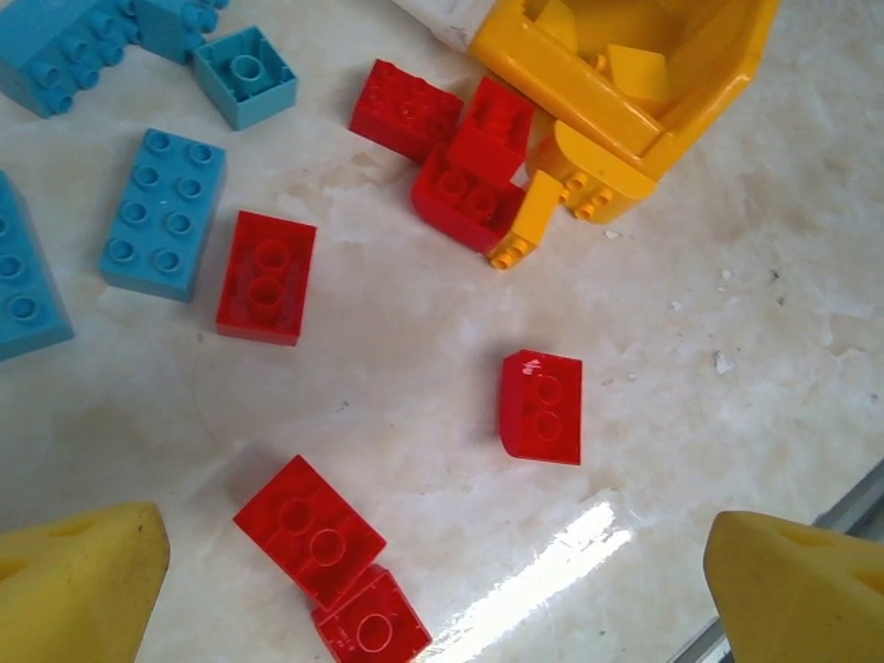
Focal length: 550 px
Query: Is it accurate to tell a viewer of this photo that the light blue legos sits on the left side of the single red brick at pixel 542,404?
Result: Yes
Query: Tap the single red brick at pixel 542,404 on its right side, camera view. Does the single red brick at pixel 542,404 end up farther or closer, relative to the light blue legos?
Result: Closer
